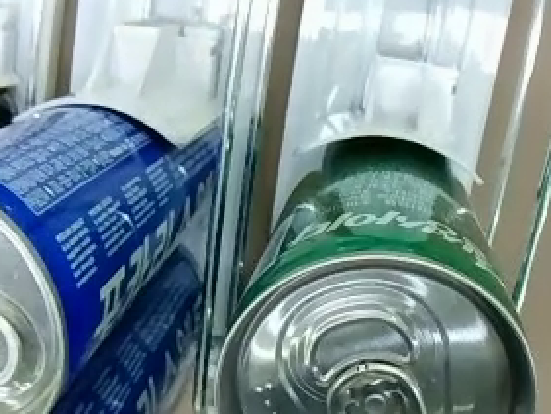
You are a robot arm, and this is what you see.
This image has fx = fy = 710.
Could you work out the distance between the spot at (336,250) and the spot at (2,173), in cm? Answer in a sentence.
In the real scene, the spot at (336,250) and the spot at (2,173) are separated by 6.0 centimetres, point to point.
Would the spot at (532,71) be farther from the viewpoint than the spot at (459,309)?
Yes
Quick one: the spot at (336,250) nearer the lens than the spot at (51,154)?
Yes
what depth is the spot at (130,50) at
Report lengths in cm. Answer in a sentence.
Along the camera's viewing axis, the spot at (130,50) is 19.9 centimetres out.
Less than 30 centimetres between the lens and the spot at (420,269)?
Yes
